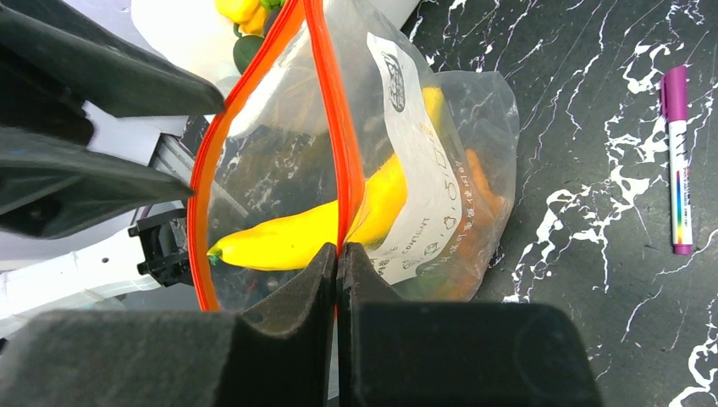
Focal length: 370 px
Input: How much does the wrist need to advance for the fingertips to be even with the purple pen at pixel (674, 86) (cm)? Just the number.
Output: 15.9
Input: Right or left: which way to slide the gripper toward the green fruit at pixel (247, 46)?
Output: left
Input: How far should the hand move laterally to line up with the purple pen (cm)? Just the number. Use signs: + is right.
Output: 24.9
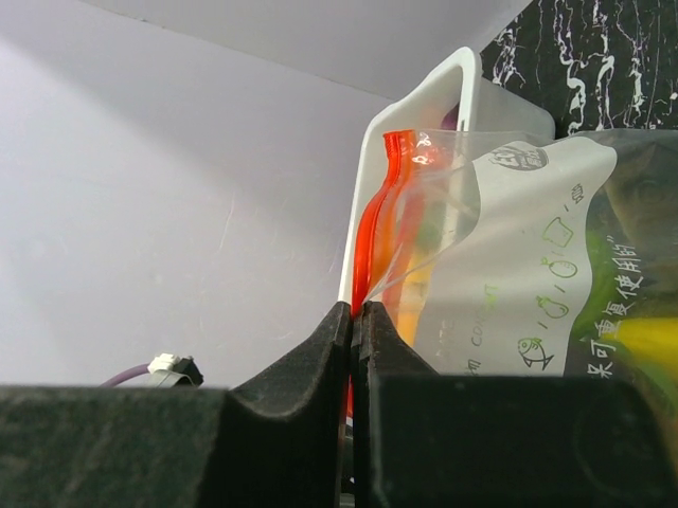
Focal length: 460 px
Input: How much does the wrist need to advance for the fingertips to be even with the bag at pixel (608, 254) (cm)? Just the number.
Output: 4.7
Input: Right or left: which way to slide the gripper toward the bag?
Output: right
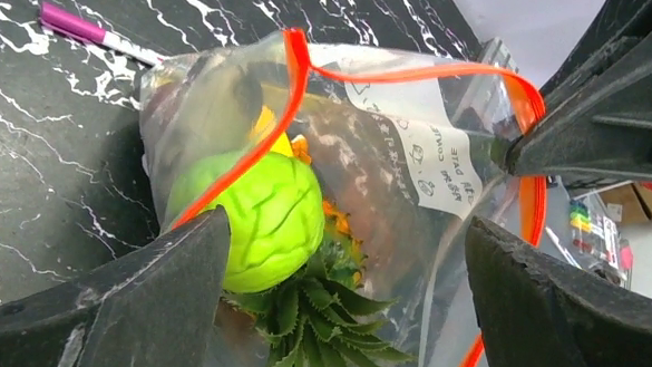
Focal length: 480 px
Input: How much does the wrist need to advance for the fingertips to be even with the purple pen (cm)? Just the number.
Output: 19.7
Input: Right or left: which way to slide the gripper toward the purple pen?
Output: left
